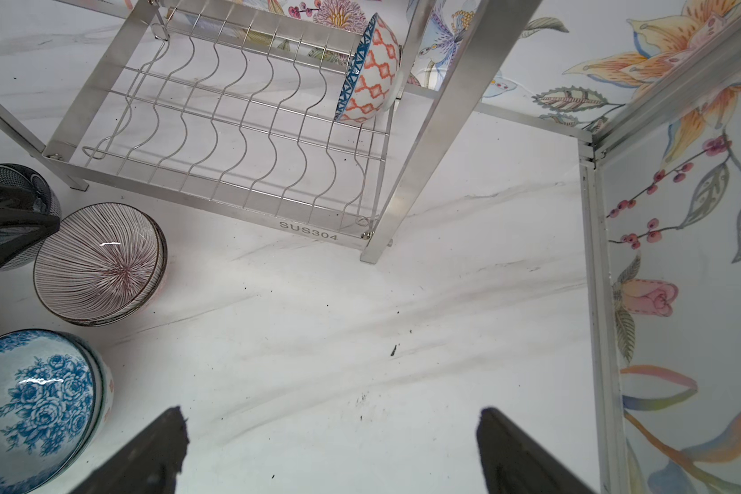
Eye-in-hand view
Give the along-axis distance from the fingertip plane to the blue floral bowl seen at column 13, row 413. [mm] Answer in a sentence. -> Ignoring sideways offset, the blue floral bowl seen at column 13, row 413 is ahead of the fingertips along the tool axis by 124mm.
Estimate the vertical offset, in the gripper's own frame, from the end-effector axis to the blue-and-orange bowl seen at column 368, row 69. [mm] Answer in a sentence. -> In the end effector's frame, the vertical correction needed to align with the blue-and-orange bowl seen at column 368, row 69 is 108mm up.
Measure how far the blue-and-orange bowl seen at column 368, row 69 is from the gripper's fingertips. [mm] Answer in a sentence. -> From the fingertips, the distance to the blue-and-orange bowl seen at column 368, row 69 comes to 329mm.
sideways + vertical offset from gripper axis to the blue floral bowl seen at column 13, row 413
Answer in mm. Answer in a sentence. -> To center the blue floral bowl seen at column 13, row 413 on the tool axis, the gripper moves 286mm left and 159mm down.
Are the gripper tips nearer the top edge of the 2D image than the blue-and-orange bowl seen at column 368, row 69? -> No.
